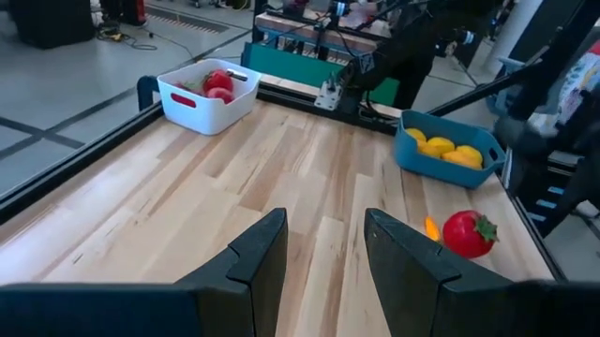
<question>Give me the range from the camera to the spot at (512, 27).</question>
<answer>about 342.3cm</answer>
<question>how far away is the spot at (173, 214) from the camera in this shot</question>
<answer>about 41.5cm</answer>
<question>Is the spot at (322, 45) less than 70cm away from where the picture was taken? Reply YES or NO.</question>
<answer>NO</answer>
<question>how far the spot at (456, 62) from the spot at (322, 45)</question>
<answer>about 392.5cm</answer>
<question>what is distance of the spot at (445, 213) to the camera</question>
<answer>about 52.7cm</answer>
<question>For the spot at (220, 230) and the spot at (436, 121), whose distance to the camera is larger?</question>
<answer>the spot at (436, 121)</answer>
